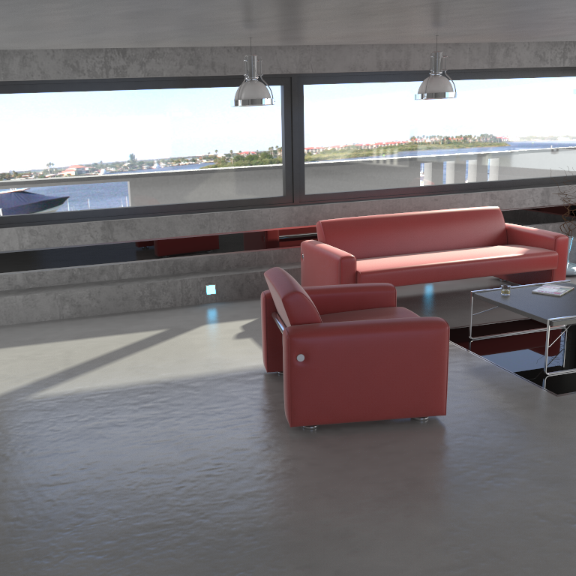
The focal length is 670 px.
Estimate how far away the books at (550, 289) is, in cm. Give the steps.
Opposite edges: (532, 291), (573, 287)
Real size ~ 35.3 cm
Size in pixels = sqrt((573 - 532)**2 + (291 - 287)**2) = 41 px
Depth = focal length * real size / size in pixels = 670 * 35.3 / 41 = 576.9 cm
